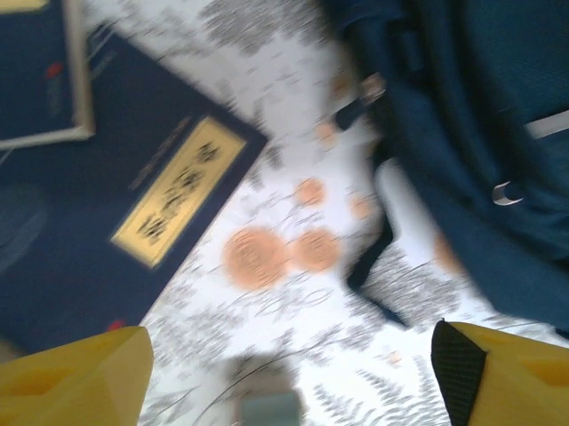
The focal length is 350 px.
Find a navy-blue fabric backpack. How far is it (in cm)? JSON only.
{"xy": [465, 77], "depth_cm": 19.6}
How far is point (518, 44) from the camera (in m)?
0.193
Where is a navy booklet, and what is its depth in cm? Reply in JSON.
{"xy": [105, 213], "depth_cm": 20.6}
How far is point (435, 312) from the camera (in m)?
0.241
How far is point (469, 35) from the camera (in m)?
0.196
